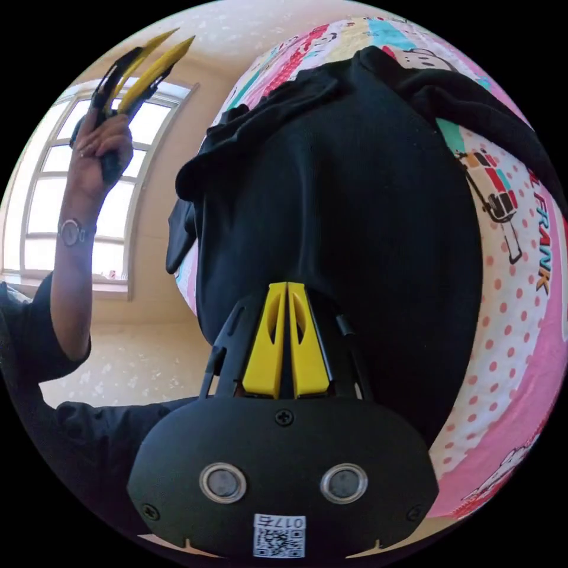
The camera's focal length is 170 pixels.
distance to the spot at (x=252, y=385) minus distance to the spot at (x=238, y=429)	2 cm
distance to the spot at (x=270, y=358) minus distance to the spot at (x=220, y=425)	3 cm
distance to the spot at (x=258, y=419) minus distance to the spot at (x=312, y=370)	-2 cm
